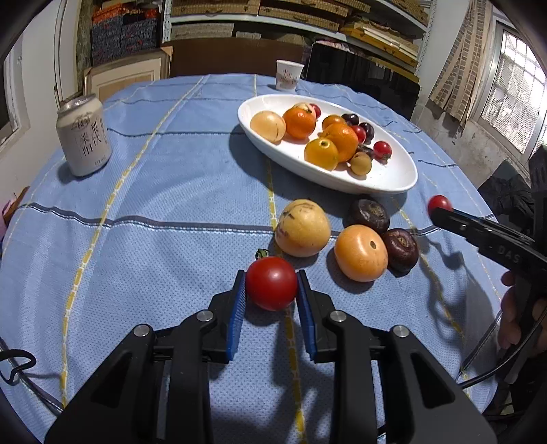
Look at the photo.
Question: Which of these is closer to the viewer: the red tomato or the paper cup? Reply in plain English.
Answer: The red tomato is closer to the camera.

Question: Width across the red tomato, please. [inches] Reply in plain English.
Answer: The red tomato: about 1.1 inches.

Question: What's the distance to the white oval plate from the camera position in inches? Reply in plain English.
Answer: Close to 9.7 inches.

